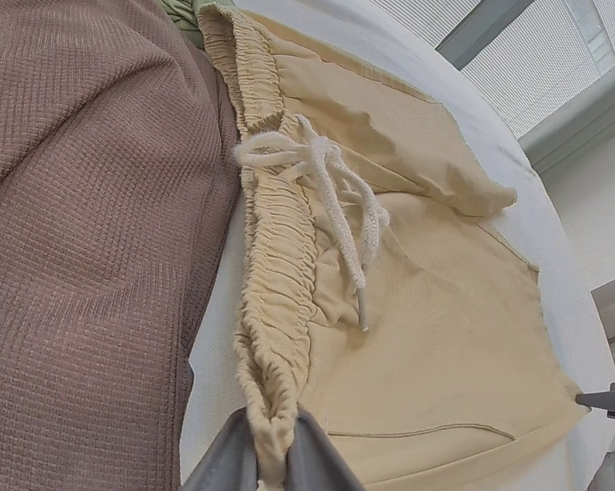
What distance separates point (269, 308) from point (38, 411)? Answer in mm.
82mm.
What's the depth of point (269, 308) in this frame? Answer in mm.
108mm.
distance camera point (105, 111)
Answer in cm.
11.4cm.
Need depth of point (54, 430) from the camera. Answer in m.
0.064m.
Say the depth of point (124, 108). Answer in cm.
12.2cm.
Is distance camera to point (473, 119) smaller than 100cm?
Yes.
